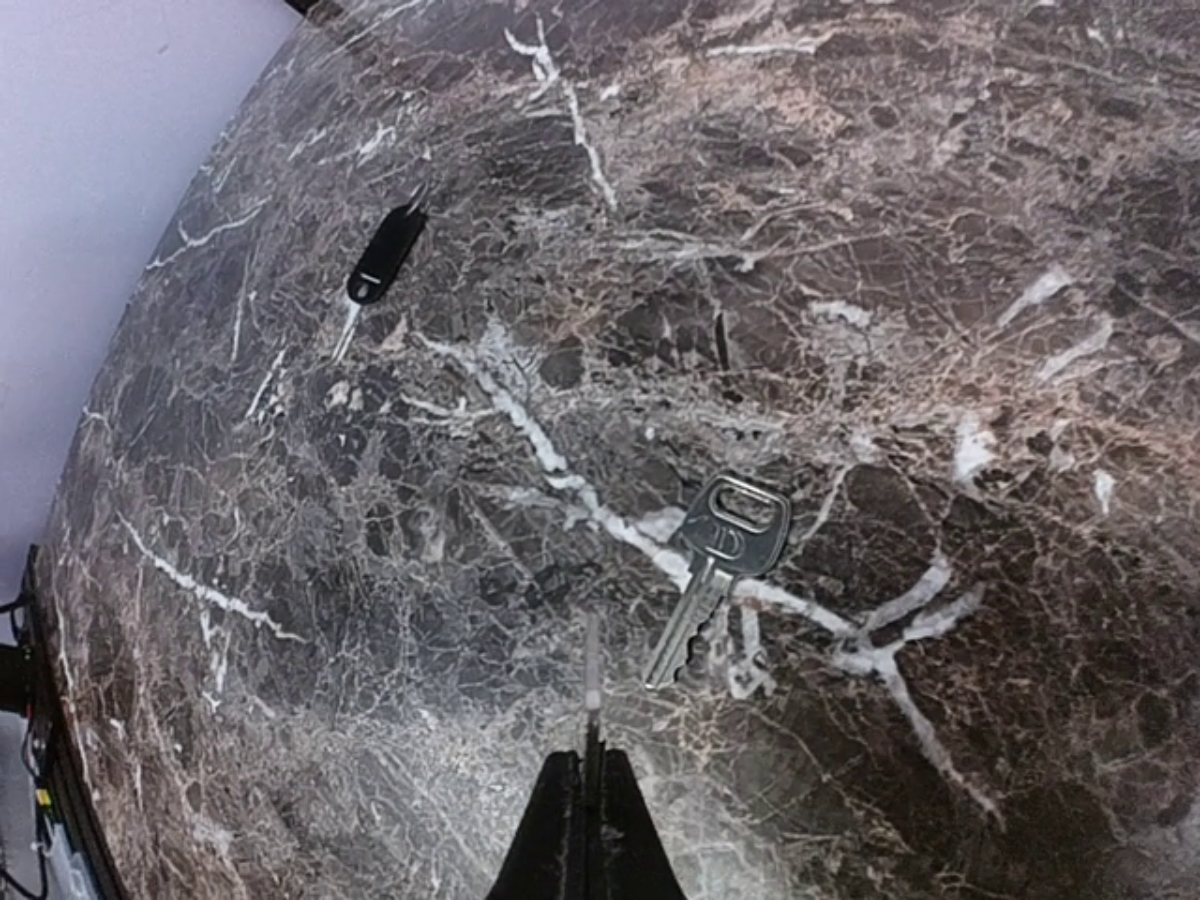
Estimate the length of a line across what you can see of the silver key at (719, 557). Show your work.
Actual span ≈ 5.3 cm
Edge pixels: (646, 685), (759, 488)
Apparent span = √((759 - 646)² + (685 - 488)²) = 227 px
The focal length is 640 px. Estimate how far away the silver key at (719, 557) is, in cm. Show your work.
Distance from the camera = focal length · actual span / apparent span = 640 · 5.3 / 227 = 14.9 cm
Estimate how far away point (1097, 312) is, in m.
0.11
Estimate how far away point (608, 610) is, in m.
0.15
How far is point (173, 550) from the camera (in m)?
0.30
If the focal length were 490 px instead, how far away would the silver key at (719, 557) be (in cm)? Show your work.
Distance from the camera = focal length · actual span / apparent span = 490 · 5.3 / 227 = 11.4 cm
